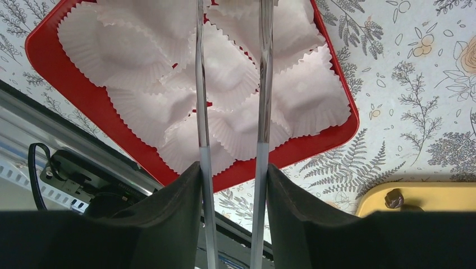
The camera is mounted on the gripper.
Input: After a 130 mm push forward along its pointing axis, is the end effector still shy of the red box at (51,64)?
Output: No.
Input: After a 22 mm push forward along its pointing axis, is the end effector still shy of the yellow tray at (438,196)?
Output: Yes.
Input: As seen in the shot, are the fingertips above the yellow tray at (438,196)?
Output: Yes.
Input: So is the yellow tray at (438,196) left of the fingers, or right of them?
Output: Right.
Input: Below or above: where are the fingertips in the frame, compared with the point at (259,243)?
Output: Above.
